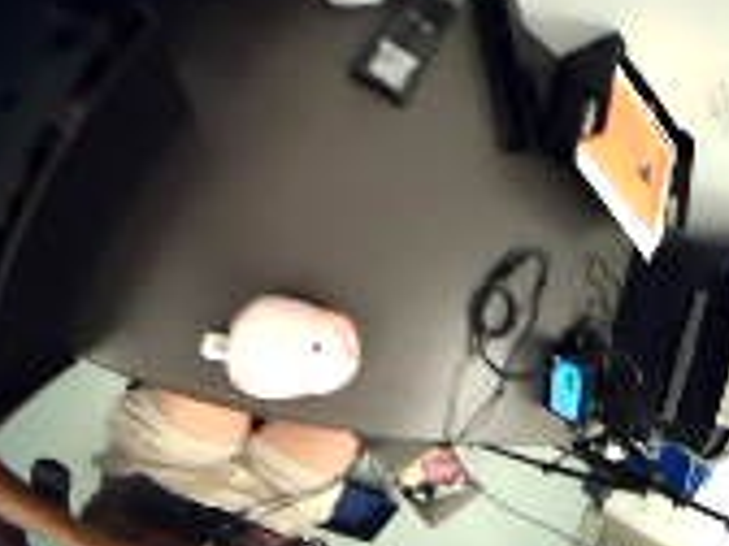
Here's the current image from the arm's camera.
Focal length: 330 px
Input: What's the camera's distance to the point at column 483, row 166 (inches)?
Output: Approximately 18.8 in
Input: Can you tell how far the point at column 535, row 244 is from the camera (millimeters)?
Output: Approximately 513 mm
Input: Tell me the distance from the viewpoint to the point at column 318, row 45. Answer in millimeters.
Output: Approximately 397 mm
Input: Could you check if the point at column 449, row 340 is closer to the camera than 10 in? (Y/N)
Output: N
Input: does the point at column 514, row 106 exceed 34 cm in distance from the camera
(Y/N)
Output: Y
